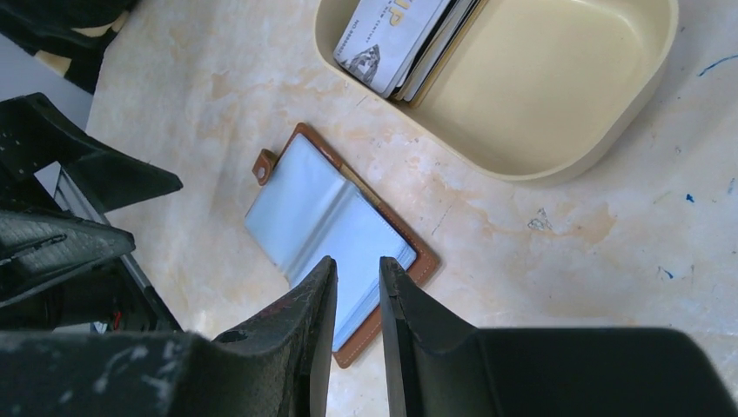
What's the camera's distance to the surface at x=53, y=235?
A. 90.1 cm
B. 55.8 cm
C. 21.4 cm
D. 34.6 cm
C
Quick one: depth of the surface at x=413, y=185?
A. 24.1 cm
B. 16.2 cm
A
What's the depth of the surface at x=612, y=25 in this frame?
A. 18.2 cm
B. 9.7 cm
A
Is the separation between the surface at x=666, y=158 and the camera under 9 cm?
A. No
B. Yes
A
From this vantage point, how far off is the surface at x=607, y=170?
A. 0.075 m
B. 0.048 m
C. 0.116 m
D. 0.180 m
D
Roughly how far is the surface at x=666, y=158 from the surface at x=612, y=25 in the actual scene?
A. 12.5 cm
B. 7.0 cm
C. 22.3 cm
B
